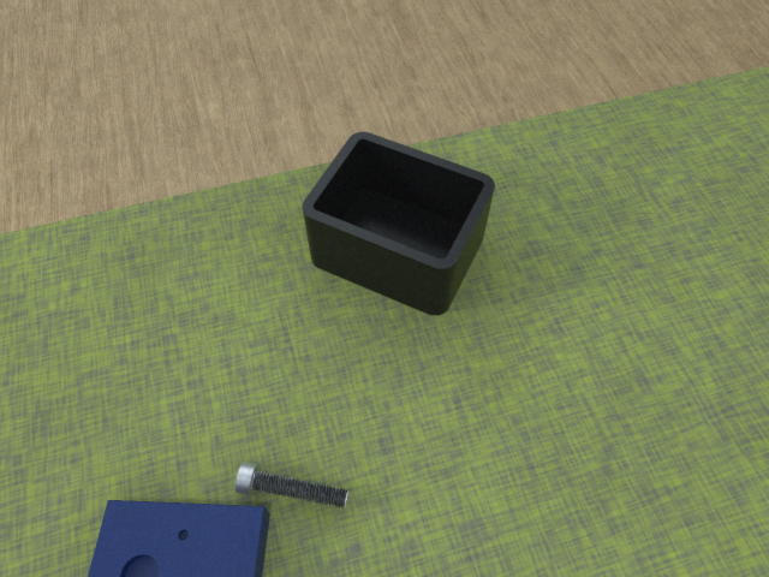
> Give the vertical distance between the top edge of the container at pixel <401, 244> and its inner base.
~44 millimeters.
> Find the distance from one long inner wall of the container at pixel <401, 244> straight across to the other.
~60 millimeters.
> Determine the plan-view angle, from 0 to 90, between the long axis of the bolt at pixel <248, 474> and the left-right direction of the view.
~11°.
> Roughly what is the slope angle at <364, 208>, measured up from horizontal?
~0°.
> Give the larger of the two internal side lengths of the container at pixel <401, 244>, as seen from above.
~81 millimeters.
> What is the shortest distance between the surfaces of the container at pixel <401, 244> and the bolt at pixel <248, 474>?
~112 millimeters.
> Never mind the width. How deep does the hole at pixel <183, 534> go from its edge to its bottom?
~3 millimeters.
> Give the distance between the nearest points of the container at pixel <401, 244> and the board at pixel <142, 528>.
~139 millimeters.
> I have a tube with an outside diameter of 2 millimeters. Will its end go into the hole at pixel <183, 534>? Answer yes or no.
Yes.
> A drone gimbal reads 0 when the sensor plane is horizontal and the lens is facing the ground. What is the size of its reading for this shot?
~32°.
